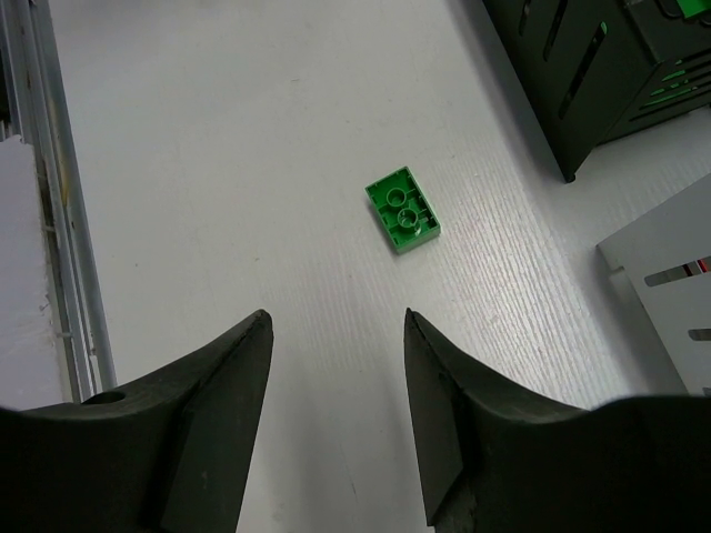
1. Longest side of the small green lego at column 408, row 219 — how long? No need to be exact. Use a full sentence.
Lengthwise, the small green lego at column 408, row 219 comes in at around 50 mm.
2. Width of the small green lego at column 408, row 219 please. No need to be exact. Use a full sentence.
Measured across, the small green lego at column 408, row 219 comes to 33 mm.
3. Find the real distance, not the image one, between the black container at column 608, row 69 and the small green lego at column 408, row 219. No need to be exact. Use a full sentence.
distance from the black container at column 608, row 69 to the small green lego at column 408, row 219 is roughly 140 mm
